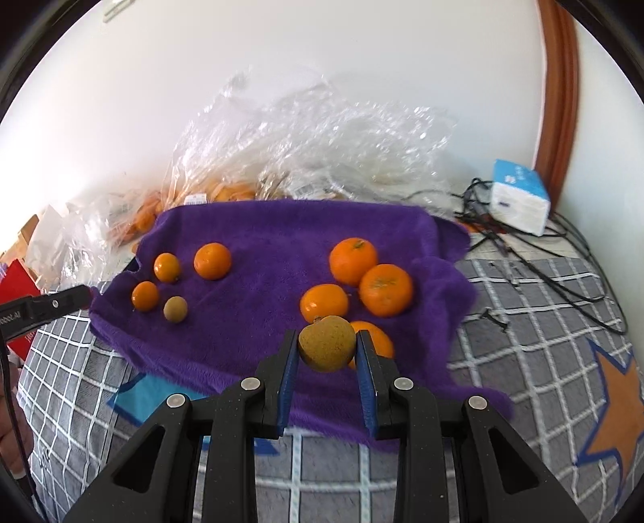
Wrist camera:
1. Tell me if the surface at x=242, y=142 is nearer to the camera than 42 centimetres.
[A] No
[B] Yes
B
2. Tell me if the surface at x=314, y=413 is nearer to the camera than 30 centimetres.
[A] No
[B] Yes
B
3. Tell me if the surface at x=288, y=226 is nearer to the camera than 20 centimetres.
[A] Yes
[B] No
B
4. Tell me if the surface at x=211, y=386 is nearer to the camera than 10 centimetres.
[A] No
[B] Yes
A
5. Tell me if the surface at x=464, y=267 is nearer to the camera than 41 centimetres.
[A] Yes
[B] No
A
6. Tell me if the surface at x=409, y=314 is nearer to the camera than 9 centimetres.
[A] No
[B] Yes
A
